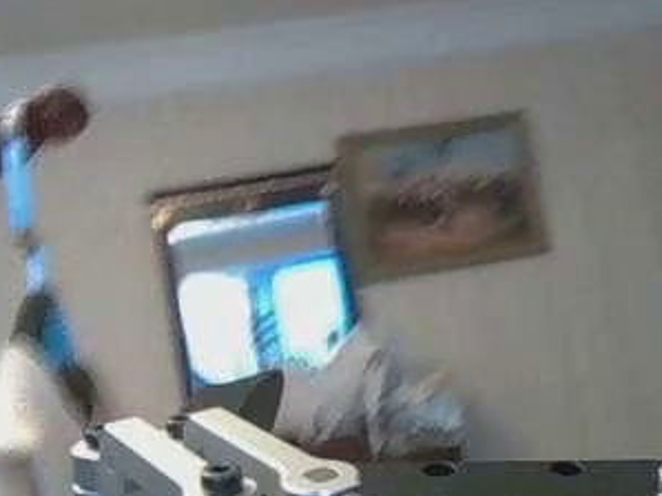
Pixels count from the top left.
Prompt: Report the depth value at the spot at (525, 167).
Response: 3.62 m.

Prompt: What is the depth value of the spot at (430, 74)?
Response: 3.64 m.

Prompt: From this vantage point, how far off is the spot at (417, 282)?
Response: 3.56 m.

Prompt: How far does the spot at (550, 65) lie from the point of view of this shot?
Response: 3.68 m.

Prompt: Give the depth of the spot at (379, 156) relative to the camera.
Response: 3.60 m.

Prompt: From this vantage point, how far off is the spot at (116, 191)?
Response: 3.53 m.

Prompt: Work out how far the spot at (249, 249) is from the camera's viewpoint.
Response: 3.49 m.

Prompt: What distance is there between the spot at (249, 249) and the spot at (430, 74)?
Response: 1.05 m.

